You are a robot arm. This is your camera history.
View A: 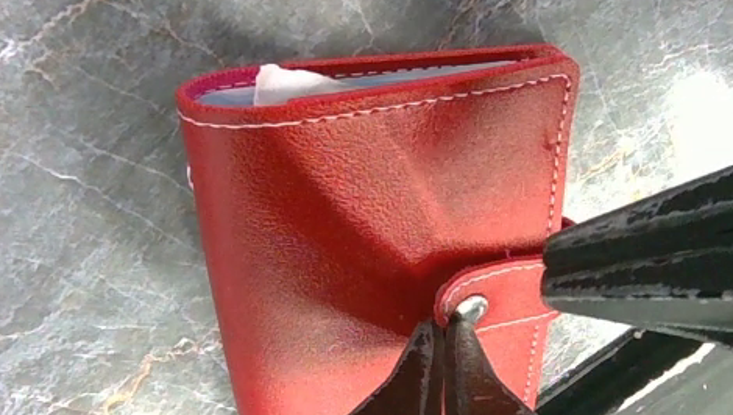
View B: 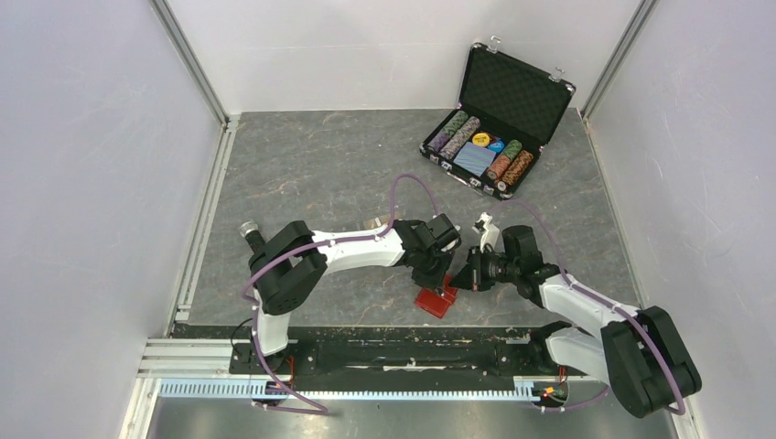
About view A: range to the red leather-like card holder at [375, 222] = 13.1 cm
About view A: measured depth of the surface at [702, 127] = 16.5 cm
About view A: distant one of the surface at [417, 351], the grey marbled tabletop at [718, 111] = the grey marbled tabletop at [718, 111]
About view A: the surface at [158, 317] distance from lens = 14.9 cm
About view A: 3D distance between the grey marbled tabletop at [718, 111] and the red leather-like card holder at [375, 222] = 9.8 cm
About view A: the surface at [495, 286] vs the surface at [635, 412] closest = the surface at [495, 286]
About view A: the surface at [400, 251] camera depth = 13.6 cm
